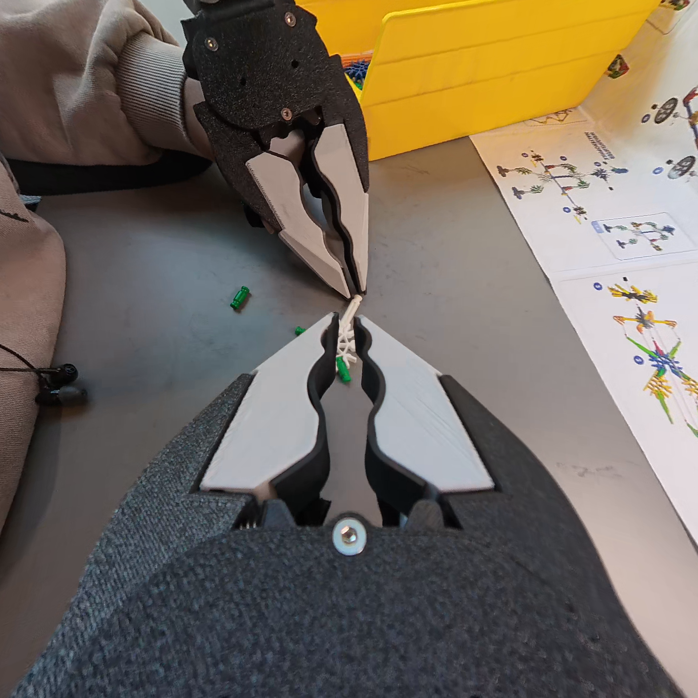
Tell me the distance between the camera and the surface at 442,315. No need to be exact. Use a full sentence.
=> Looking through the camera, the surface at 442,315 is about 21 centimetres away.
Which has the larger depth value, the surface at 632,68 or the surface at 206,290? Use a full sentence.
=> From the camera's viewpoint, the farther of the surface at 632,68 and the surface at 206,290 is the surface at 632,68.
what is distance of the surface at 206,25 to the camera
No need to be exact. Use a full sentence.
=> Judging by eye, the surface at 206,25 is 15 centimetres from the camera.
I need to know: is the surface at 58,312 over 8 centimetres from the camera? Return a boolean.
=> true
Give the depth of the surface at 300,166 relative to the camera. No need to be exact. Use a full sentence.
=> The surface at 300,166 has a depth from the camera of 20 centimetres.
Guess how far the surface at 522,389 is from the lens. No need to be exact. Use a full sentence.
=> The z-distance from the camera to the surface at 522,389 is 19 centimetres.
